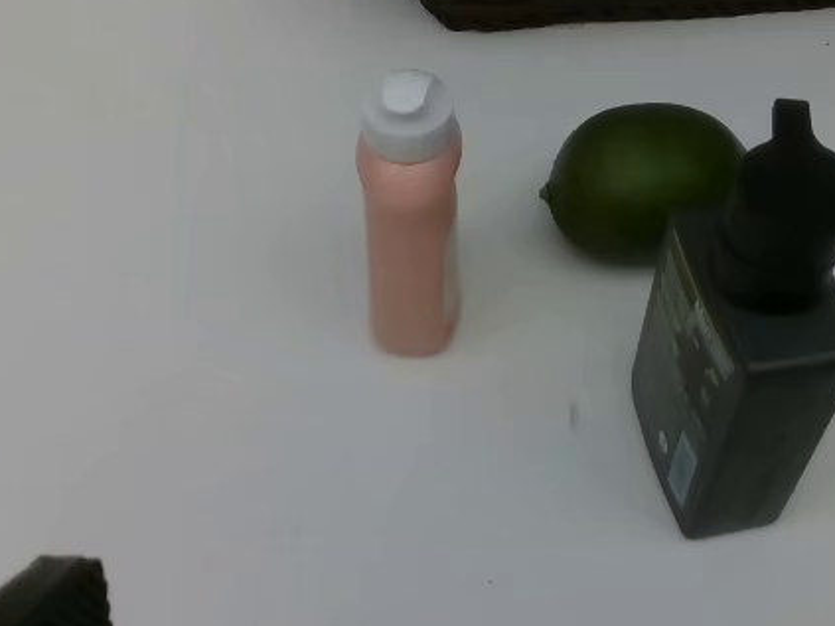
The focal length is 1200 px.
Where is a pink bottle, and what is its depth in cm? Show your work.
Location: (407, 145)
Endpoints: (366, 213), (455, 213)
Size in the image = 455 − 366 = 89 px
True size ≈ 2.8 cm
Distance = focal length × true size ÷ size in the image = 1200 × 2.8 ÷ 89 = 37.8 cm
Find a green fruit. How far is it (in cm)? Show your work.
Location: (640, 160)
Endpoints: (569, 237), (703, 115)
Size in the image = √((703 − 569)² + (237 − 115)²) = 181 px
True size ≈ 6.6 cm
Distance = focal length × true size ÷ size in the image = 1200 × 6.6 ÷ 181 = 43.8 cm
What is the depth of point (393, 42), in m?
0.541
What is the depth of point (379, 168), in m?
0.360
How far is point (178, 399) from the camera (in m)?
0.425
